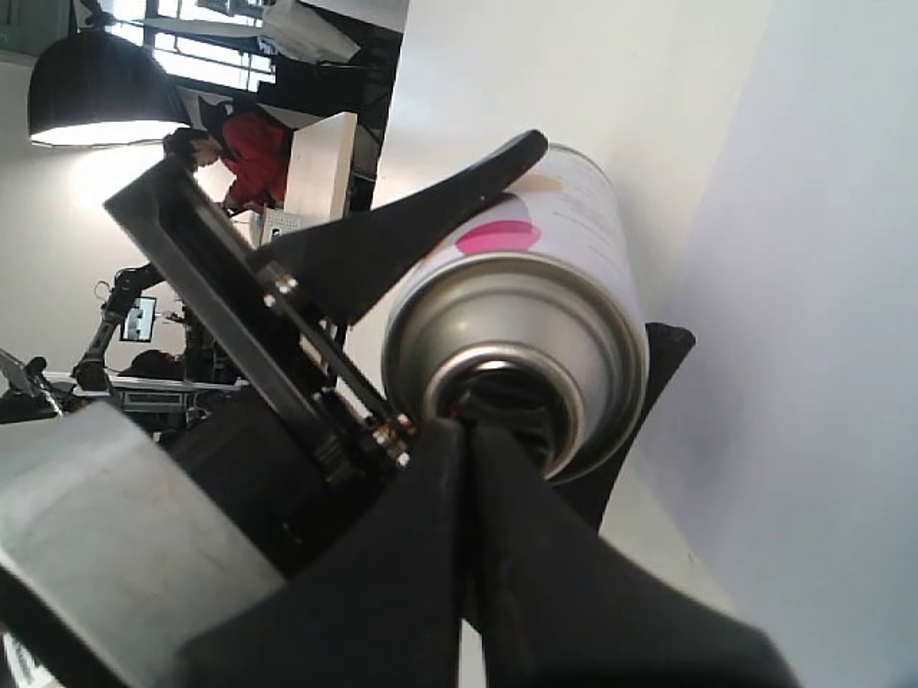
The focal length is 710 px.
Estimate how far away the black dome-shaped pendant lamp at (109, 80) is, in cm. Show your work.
Physical span ≈ 45.0 cm
Edge pixels: (109, 33), (109, 145)
Span in pixels = 145 − 33 = 112 px
Depth = focal length × physical span ÷ span in pixels = 710 × 45.0 ÷ 112 = 285.3 cm
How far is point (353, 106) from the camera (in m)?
3.127
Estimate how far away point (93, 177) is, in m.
3.134
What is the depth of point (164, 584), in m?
0.077
